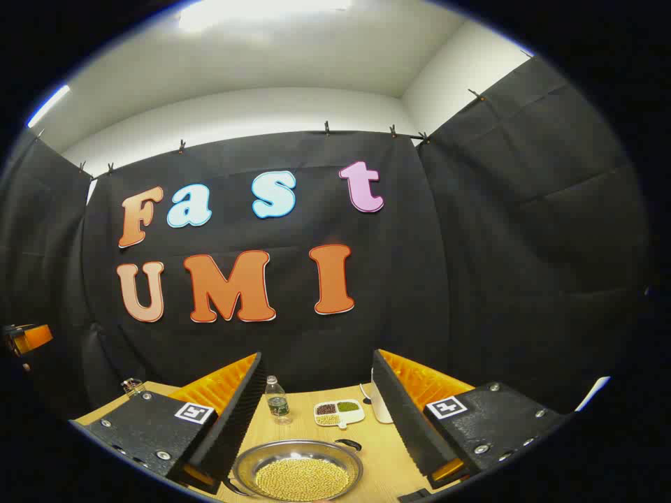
<question>Which one's further back, pixel (x=449, y=315) or pixel (x=220, y=277)? Tell me briefly.</question>
<answer>Of the pair pixel (x=449, y=315) and pixel (x=220, y=277), the one farther out is pixel (x=449, y=315).</answer>
<question>Tell me the distance between pixel (x=306, y=221) and pixel (x=179, y=137). Use centimetres. Tell me briefly.</question>
<answer>Taking depth into account, pixel (x=306, y=221) and pixel (x=179, y=137) are 123.9 cm apart.</answer>
<question>Report the point-to-point distance between pixel (x=220, y=277) and pixel (x=333, y=167). Use centimetres. Tell me briefly.</question>
<answer>As the crow flies, pixel (x=220, y=277) to pixel (x=333, y=167) is 73.0 cm.</answer>
<question>Pixel (x=306, y=221) vs pixel (x=179, y=137): is the first one farther from the camera? (yes/no)</question>
<answer>no</answer>
